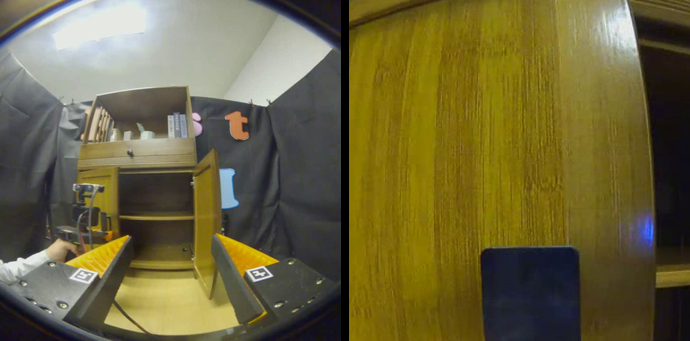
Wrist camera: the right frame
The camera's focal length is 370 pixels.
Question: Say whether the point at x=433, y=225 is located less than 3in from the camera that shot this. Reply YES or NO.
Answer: NO

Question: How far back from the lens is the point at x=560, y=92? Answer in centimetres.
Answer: 12.8cm

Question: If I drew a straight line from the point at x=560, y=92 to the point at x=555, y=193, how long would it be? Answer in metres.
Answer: 0.041m

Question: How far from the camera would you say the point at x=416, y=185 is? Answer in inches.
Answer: 5.2in

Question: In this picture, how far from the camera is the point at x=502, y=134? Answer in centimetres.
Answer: 13.0cm

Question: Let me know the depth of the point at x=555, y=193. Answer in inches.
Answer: 4.8in

